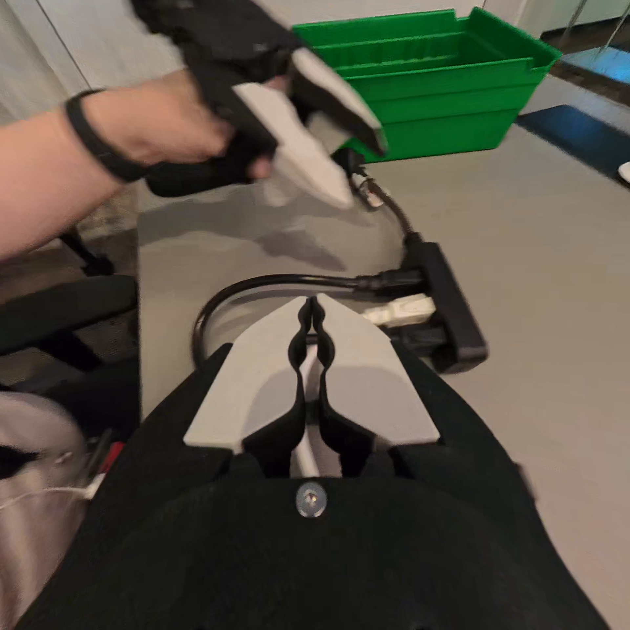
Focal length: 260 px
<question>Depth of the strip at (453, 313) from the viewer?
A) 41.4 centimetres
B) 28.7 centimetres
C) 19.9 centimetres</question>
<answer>C</answer>
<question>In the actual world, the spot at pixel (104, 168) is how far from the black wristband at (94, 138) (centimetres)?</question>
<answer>2.1 centimetres</answer>
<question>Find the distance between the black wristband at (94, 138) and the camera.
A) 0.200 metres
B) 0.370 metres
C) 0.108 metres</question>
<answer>A</answer>
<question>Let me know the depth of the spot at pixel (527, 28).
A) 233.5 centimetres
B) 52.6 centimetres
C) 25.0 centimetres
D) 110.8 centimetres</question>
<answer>A</answer>
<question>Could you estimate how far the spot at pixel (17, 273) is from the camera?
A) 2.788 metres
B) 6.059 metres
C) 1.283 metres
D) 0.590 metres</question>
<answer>C</answer>
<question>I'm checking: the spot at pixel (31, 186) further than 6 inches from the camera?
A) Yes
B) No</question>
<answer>A</answer>
